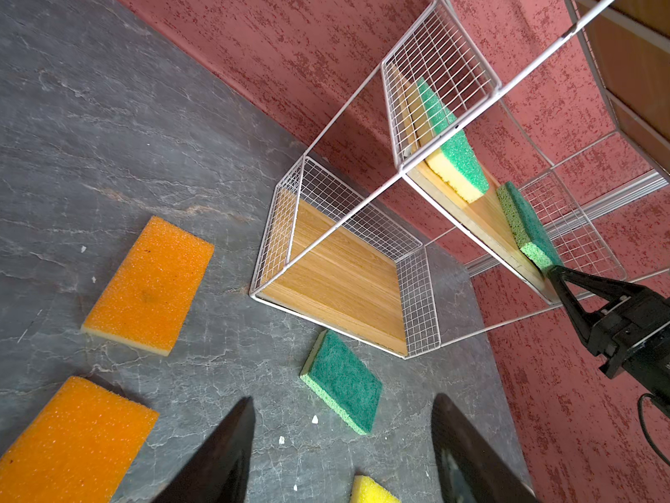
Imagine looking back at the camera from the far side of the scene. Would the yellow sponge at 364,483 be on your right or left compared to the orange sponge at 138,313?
Left
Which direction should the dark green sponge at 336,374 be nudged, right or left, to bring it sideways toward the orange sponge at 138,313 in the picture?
Left
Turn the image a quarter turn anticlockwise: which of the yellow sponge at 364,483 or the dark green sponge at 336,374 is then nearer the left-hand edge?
The dark green sponge
